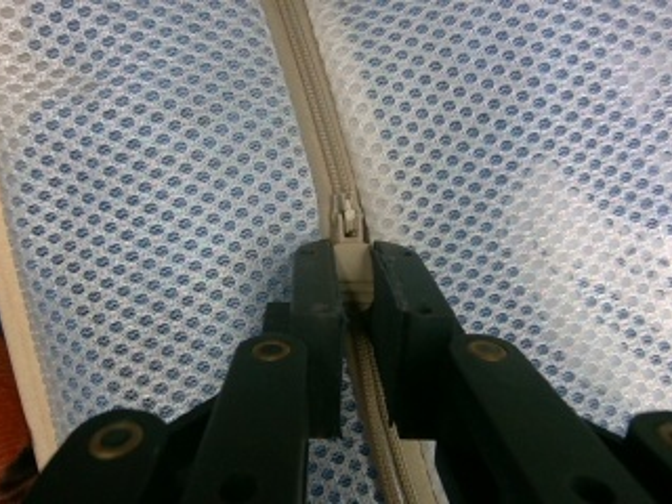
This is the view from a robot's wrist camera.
Operator: pixel (179, 213) vs pixel (477, 47), which is further away
Use a full sentence.
Robot: Comparing how far pixel (179, 213) and pixel (477, 47) are from the camera, the farther is pixel (477, 47).
Operator: Please report the distance between the lens and the beige zipper @ (320, 135). Measure in cm. Use a full sentence.
Robot: From the viewpoint of this photo, the beige zipper @ (320, 135) is 9.5 cm away.
Operator: Quick one: depth of pixel (372, 431)? Measure in cm. Use a full sentence.
Robot: Pixel (372, 431) has a depth from the camera of 9.1 cm.
Operator: Which is closest to the camera between pixel (110, 169) and pixel (635, 345)? Use a full sentence.
Robot: Between pixel (110, 169) and pixel (635, 345), the one closer to the camera is pixel (110, 169).
Operator: Tell me the distance between the camera and pixel (11, 55). Measure in cm. Use a full sentence.
Robot: From the lens, pixel (11, 55) is about 10.2 cm away.
Operator: What is the distance between the camera and pixel (185, 34)? Measure in cm. Use a full sentence.
Robot: Measured from the camera, pixel (185, 34) is 10.8 cm away.
